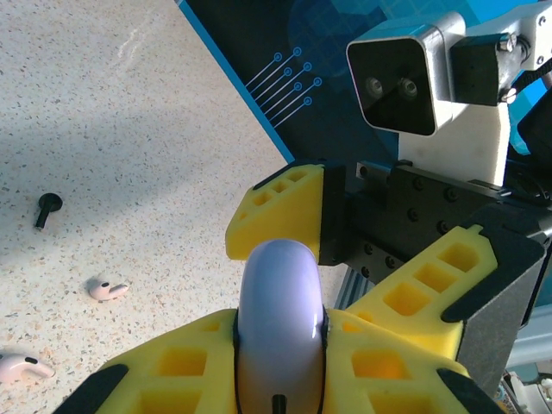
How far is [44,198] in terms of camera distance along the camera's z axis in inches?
10.57

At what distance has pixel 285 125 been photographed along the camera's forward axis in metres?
0.738

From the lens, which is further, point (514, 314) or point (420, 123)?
point (420, 123)

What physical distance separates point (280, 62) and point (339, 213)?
1.947ft

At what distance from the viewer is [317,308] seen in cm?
7.6

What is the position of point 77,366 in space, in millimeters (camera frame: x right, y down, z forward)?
(-142, 114, 237)

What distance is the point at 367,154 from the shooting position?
694 millimetres

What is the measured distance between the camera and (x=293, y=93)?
71.1 cm

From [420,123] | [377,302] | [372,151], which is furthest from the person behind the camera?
[372,151]

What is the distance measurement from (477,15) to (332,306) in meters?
0.538

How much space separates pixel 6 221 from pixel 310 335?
0.900 ft

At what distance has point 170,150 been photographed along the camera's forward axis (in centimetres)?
43.1

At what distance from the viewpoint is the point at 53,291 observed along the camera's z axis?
249 millimetres

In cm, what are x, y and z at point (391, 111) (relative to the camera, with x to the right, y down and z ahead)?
(5.1, -4.2, 14.8)

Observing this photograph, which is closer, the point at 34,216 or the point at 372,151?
the point at 34,216

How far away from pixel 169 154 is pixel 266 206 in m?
0.297

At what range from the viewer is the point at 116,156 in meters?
0.358
